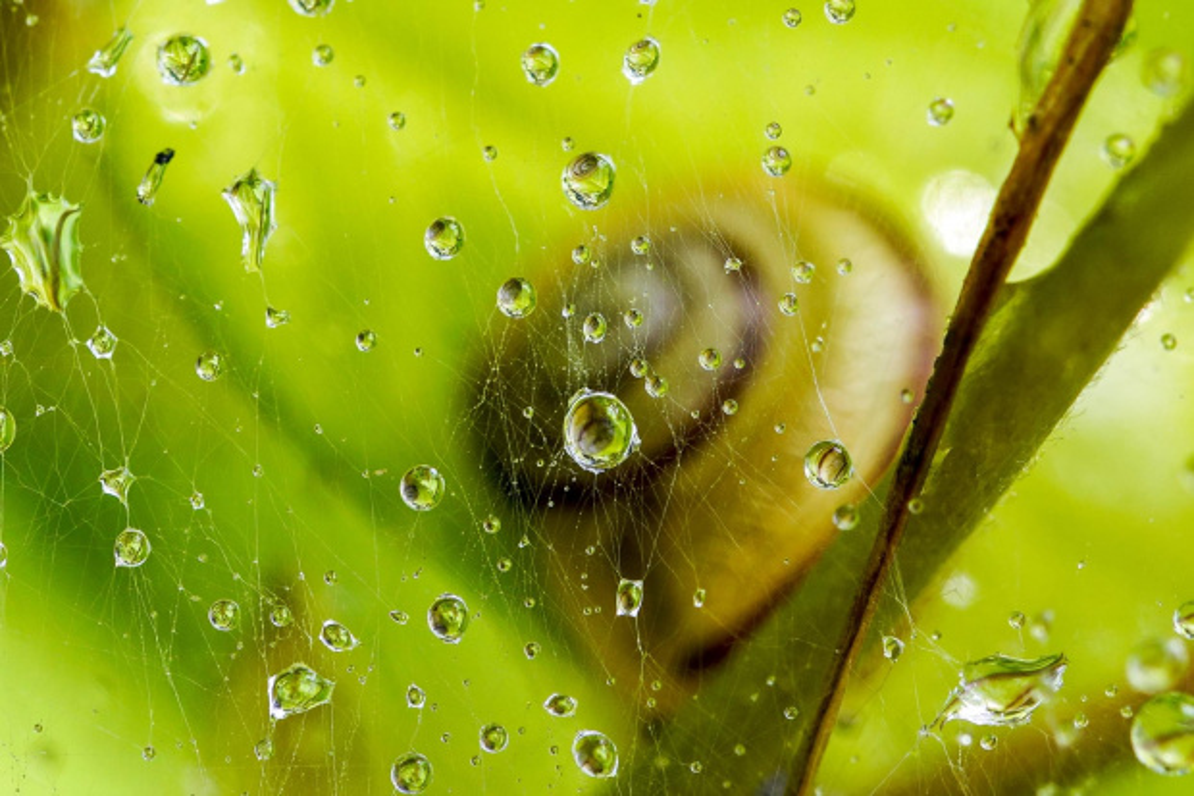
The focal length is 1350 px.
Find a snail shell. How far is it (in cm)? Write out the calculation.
Location: (705, 419)
Opposite edges: (582, 635), (829, 191)
Span in pixels = √((829 − 582)² + (635 − 191)²) = 508 px
Real span ≈ 1.7 cm
Distance = focal length × real span ÷ span in pixels = 1350 × 1.7 ÷ 508 = 4.5 cm
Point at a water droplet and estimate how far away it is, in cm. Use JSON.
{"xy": [1004, 690], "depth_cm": 4.6}
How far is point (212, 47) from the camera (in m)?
0.049
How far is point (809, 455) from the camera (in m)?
0.046
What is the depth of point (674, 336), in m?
0.046
